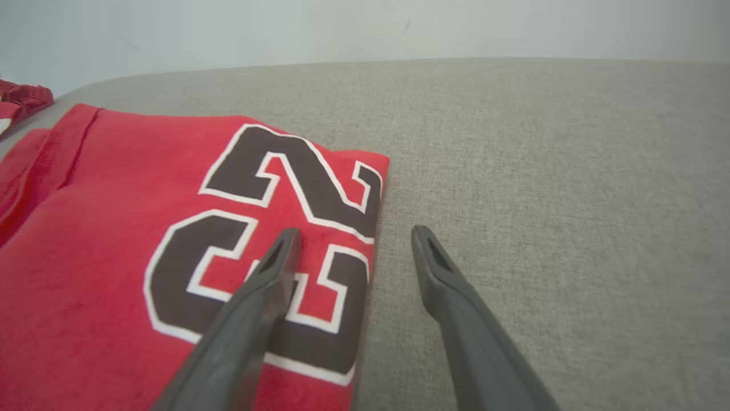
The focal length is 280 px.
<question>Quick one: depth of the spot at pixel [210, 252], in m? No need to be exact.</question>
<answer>0.10</answer>
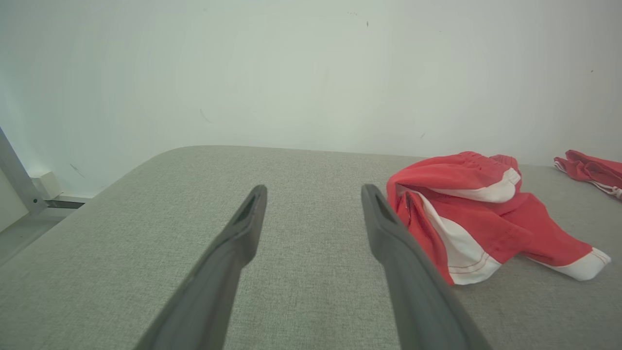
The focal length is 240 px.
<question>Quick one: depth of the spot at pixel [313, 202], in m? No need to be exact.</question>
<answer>0.31</answer>
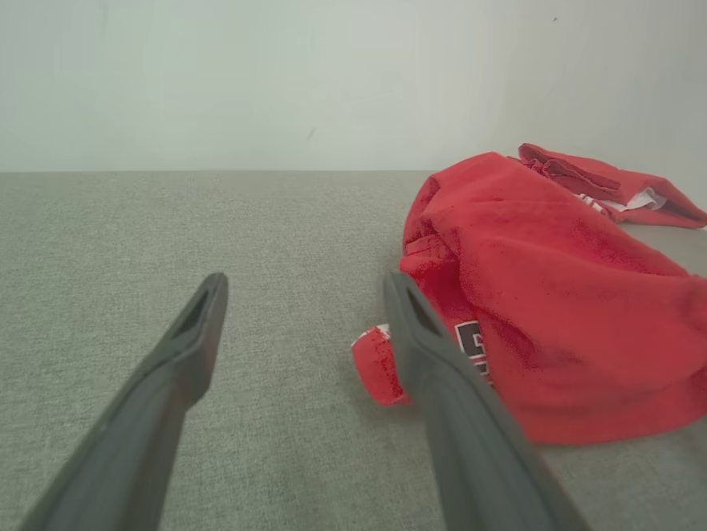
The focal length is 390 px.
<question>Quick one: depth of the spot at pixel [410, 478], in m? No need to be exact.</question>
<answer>0.17</answer>
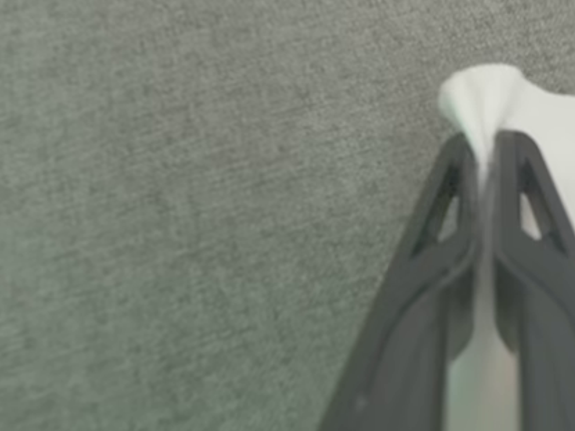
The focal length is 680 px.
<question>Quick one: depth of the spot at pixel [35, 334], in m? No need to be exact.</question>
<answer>0.12</answer>
